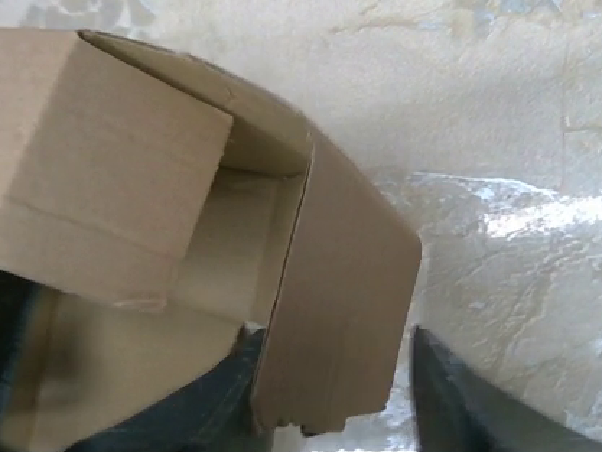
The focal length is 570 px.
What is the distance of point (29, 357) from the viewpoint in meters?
0.267

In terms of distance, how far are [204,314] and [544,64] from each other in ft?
0.517

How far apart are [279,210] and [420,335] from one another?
102 mm

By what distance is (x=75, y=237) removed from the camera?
5.21 inches

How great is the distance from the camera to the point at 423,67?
20.7cm

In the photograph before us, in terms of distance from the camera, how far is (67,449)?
7.4 cm

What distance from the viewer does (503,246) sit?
0.185 metres

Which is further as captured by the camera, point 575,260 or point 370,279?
point 575,260

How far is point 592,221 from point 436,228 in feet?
0.166

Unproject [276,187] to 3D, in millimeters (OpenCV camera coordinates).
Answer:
(-9, -15, 226)

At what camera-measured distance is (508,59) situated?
19.3 centimetres

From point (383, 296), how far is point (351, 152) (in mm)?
76

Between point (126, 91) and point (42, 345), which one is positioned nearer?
point (126, 91)

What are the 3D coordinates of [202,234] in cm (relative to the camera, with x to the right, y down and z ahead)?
(-4.0, 0.4, 23.9)

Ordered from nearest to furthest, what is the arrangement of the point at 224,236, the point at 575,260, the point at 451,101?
the point at 575,260, the point at 451,101, the point at 224,236

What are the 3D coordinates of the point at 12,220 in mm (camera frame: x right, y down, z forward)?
(-62, -1, 127)

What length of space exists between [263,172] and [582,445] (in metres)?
0.171

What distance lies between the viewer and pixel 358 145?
21.4 centimetres

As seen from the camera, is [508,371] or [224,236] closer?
[508,371]

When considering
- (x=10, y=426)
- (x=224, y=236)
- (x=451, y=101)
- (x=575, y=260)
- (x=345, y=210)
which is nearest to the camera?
(x=345, y=210)

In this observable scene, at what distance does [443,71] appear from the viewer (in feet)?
0.666

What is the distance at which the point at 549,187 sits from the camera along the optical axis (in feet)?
0.595

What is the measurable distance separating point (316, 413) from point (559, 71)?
137 mm
